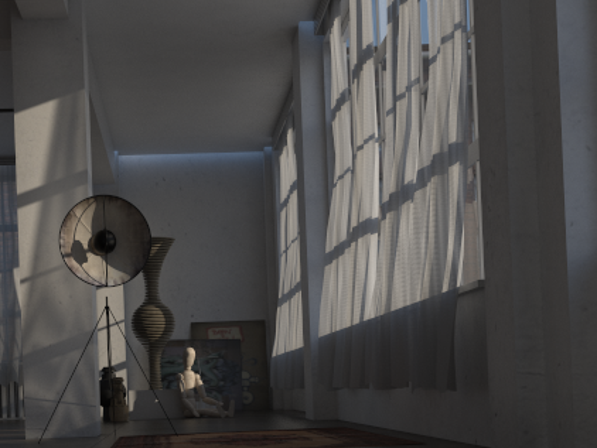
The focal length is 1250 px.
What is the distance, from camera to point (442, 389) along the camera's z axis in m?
6.42

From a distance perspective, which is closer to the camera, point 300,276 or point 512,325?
point 512,325

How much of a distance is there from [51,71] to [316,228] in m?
3.36

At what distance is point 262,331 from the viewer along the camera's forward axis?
19249mm

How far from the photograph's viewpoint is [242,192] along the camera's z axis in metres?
19.5

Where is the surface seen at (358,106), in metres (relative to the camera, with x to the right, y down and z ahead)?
(0.47, -0.92, 10.18)

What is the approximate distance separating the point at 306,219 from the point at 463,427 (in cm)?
584

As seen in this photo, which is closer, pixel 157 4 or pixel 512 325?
pixel 512 325

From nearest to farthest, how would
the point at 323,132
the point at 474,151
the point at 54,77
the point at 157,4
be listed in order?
the point at 474,151 → the point at 54,77 → the point at 157,4 → the point at 323,132

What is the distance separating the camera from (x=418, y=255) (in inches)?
291

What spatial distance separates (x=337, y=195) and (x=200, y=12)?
2.30m

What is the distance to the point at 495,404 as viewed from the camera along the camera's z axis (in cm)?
579

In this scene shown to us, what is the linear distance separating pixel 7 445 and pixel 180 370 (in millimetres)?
10037

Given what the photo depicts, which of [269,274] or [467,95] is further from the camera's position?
[269,274]

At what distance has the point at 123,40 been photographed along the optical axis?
13.1 meters

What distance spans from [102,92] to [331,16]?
172 inches

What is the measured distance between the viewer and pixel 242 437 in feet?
28.4

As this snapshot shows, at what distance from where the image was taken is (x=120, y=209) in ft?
32.6

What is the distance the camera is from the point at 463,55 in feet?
22.1

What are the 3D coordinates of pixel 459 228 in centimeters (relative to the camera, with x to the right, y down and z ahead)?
(83, 3, 655)

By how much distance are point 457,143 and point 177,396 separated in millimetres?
9592

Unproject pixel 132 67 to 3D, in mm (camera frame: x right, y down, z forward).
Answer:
(-1859, -1733, 14157)

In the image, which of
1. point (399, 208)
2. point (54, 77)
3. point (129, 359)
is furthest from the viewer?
point (129, 359)
